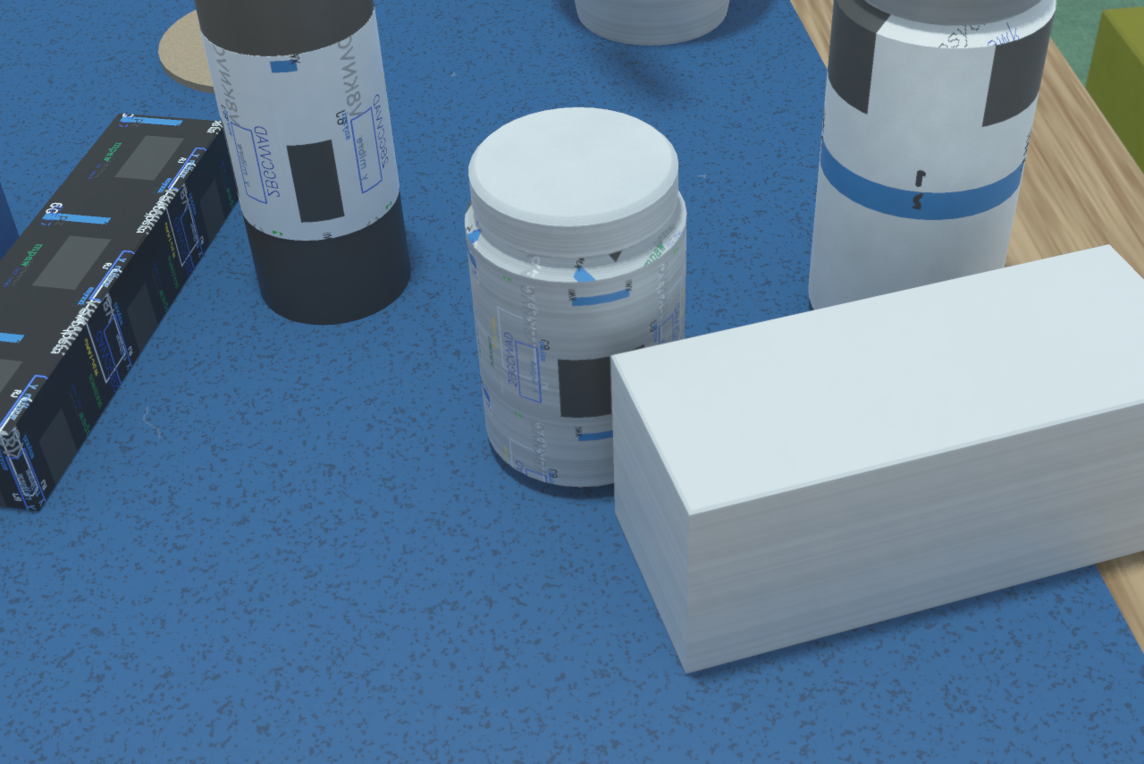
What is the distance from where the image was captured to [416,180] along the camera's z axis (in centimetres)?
63.2

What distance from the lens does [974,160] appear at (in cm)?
47.3

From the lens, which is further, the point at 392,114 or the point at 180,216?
the point at 392,114

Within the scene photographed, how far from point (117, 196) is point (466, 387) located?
0.16 metres

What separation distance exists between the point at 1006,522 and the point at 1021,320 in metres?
0.06

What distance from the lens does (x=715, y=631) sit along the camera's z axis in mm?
422

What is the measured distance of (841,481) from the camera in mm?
395

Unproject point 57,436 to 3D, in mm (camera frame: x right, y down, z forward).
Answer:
(-175, 18, 497)

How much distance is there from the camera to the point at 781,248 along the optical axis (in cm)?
58.6

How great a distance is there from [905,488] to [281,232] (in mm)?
251

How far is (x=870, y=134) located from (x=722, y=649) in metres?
0.17

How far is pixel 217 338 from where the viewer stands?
0.56 m

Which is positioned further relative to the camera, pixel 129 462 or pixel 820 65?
pixel 820 65

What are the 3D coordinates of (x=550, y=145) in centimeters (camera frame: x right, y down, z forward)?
(-0.7, -7.2, 44.4)

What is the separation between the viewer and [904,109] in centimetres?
46.3

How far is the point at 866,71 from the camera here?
46.4cm

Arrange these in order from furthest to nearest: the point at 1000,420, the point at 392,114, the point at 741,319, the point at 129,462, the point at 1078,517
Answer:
the point at 392,114 > the point at 741,319 > the point at 129,462 > the point at 1078,517 > the point at 1000,420
